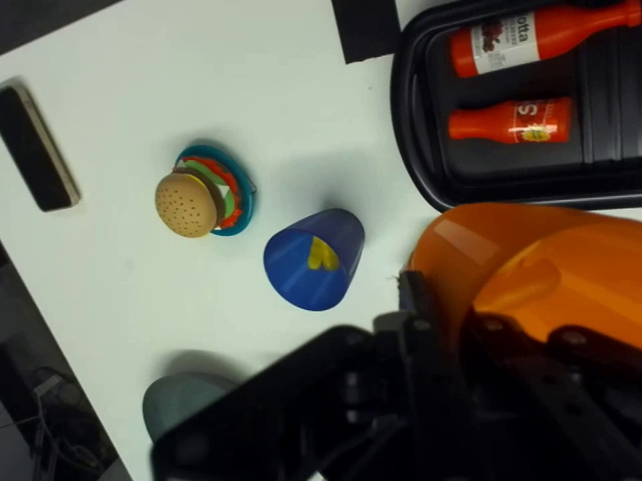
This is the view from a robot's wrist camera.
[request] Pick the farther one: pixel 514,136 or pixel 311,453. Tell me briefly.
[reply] Pixel 514,136 is further away.
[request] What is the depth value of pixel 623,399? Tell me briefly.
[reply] Around 10.6 centimeters.
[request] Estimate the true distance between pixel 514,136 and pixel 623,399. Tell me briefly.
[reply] 27.1 centimeters or so.
